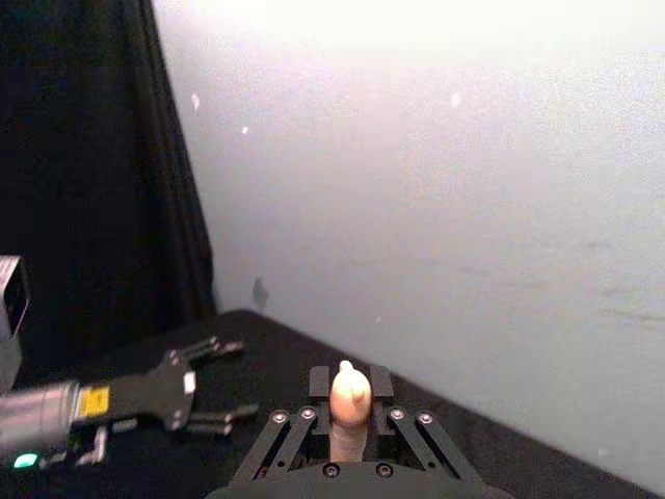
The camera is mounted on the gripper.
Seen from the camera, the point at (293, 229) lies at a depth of 27.4 inches.
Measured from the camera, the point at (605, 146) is 12.8 inches away.
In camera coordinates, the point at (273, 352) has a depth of 27.2 inches.
